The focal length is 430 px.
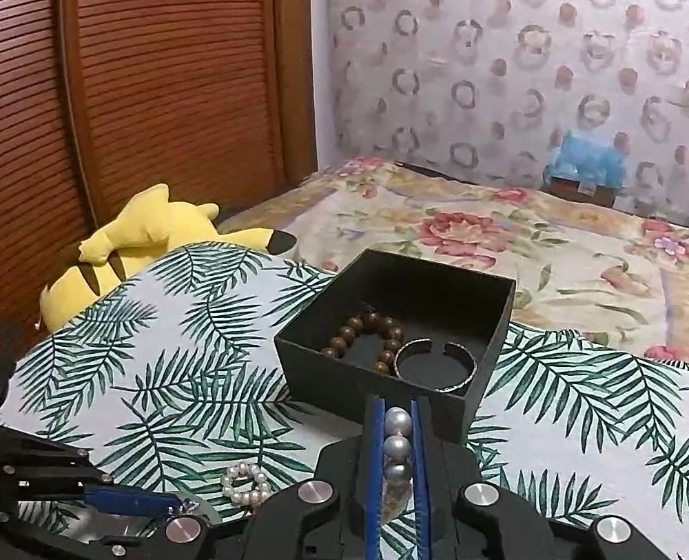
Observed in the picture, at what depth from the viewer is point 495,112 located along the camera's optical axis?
1.873 m

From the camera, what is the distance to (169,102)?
1.012 metres

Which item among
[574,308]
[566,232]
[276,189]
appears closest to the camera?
[574,308]

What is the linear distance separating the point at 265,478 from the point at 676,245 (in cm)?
131.6

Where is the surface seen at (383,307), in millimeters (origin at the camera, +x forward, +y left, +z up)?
(363, -33, -24)

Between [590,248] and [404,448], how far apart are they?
3.742ft

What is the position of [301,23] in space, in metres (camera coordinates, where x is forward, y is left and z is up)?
(2.011, 0.274, 1.398)

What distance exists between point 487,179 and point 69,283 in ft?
6.368

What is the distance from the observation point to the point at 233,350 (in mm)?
352

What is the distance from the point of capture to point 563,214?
1187 mm

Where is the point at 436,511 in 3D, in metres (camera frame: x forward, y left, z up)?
(0.073, -0.017, -0.045)

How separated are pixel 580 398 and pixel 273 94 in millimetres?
1369

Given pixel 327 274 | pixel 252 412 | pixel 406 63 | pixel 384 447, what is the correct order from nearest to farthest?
pixel 384 447, pixel 252 412, pixel 327 274, pixel 406 63

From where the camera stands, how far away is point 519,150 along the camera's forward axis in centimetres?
190.0

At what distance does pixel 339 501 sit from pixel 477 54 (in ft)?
7.007

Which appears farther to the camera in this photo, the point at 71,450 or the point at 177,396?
the point at 177,396

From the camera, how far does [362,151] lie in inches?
93.75

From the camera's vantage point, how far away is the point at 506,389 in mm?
283

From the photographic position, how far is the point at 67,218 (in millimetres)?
876

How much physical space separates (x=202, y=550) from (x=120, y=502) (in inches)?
7.31

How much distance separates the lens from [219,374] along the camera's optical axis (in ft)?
1.070

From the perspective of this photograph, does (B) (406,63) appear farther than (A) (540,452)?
Yes

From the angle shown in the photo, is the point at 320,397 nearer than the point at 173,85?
Yes
